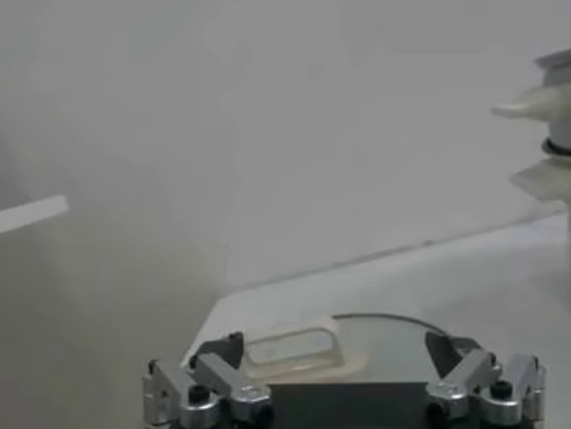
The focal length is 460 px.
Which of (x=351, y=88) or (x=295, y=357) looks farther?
(x=351, y=88)

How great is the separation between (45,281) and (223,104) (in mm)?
397

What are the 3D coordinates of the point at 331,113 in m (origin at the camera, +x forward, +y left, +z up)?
(0.647, -0.066, 0.141)

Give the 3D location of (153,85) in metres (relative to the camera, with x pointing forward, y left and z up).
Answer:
(0.658, 0.184, 0.180)

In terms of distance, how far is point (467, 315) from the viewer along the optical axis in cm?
43.5

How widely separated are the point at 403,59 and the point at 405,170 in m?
0.15

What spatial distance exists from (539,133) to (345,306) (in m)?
0.38

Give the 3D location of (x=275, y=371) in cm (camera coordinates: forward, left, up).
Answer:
(37.1, 0.8, -12.8)

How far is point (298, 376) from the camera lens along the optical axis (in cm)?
35.9

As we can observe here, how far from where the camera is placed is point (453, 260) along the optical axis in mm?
588

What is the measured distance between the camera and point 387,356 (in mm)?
405

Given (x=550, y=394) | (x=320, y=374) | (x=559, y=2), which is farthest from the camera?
(x=559, y=2)

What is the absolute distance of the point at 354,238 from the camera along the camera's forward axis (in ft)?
2.24

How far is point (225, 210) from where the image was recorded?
0.69m

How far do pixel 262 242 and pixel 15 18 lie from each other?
0.46 meters

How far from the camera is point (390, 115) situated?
64.2 cm

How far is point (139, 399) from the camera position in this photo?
2.513 ft

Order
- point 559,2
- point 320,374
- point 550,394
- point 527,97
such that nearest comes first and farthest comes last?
point 550,394 → point 527,97 → point 320,374 → point 559,2

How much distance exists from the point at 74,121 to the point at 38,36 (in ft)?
0.39

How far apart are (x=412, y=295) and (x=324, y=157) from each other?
9.53 inches

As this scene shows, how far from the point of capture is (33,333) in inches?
29.59

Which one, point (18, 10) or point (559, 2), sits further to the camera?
point (18, 10)

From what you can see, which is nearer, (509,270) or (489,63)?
(509,270)
